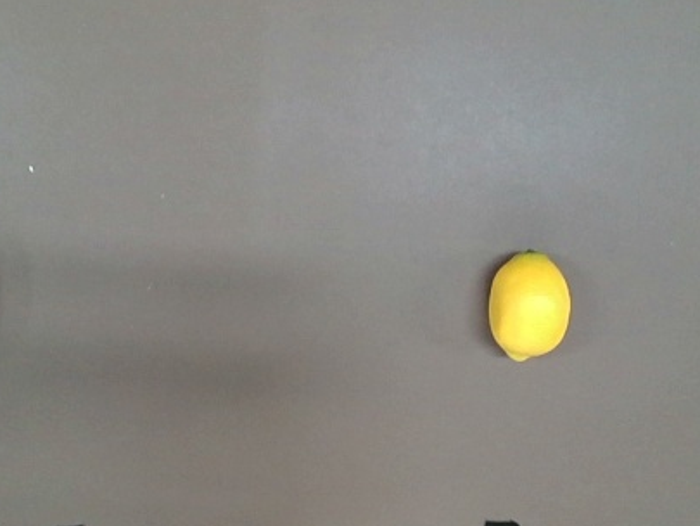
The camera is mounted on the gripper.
**Question:** What's the camera's distance to the spot at (x=263, y=102), in cm? Roughly is fine.
**Answer:** 57 cm

**Question:** Checking: how far is the spot at (x=165, y=341) from my camera right now, in cm? Roughly is fine.
**Answer:** 60 cm

**Question:** depth of the spot at (x=488, y=33)
[cm] Roughly is fine.
**Answer:** 56 cm

**Question:** Find the distance between the spot at (x=315, y=288) and the camera. [cm] Roughly is fine.
**Answer:** 59 cm

**Question:** For this image, determine the depth of the spot at (x=89, y=66). [cm] Roughly is fine.
**Answer:** 57 cm

**Question:** Guess how far the spot at (x=650, y=305) is from the lens. [cm] Roughly is fine.
**Answer:** 59 cm

**Question:** Let me know the depth of the spot at (x=697, y=111). [cm] Roughly is fine.
**Answer:** 57 cm

